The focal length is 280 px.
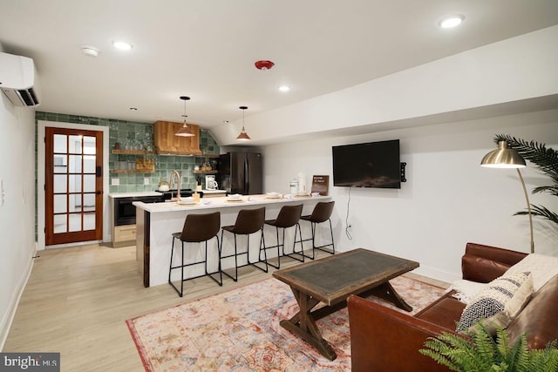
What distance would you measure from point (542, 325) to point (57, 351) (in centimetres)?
301

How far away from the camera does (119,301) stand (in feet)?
9.79

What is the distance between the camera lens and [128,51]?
2621mm

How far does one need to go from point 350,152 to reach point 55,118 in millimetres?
5302

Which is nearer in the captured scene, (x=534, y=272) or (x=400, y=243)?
(x=534, y=272)

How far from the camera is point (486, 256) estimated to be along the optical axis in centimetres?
253

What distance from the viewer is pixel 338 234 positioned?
495cm

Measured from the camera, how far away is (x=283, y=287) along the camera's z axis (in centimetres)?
331

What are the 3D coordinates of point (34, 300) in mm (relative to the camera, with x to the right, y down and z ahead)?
(-2605, 1226, 2996)

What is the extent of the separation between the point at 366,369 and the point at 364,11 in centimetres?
231

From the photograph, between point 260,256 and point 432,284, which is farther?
point 260,256

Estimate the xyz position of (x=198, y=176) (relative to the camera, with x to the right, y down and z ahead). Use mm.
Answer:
(-1964, -234, 6852)

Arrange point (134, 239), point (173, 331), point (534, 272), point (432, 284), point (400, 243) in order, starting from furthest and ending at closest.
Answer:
1. point (134, 239)
2. point (400, 243)
3. point (432, 284)
4. point (173, 331)
5. point (534, 272)

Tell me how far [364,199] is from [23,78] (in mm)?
4301

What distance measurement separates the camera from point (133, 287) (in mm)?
3334

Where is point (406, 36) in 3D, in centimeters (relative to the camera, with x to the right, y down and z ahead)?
(107, -126, 237)

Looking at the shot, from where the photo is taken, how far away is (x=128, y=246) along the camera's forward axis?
5281 mm

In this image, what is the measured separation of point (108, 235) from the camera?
5602 millimetres

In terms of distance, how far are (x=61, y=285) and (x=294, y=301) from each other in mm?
2841

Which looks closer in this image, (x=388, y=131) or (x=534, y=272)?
(x=534, y=272)

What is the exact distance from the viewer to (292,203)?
4688mm

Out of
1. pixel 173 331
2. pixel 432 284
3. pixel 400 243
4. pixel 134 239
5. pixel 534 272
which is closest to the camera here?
pixel 534 272

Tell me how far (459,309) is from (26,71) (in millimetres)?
3876
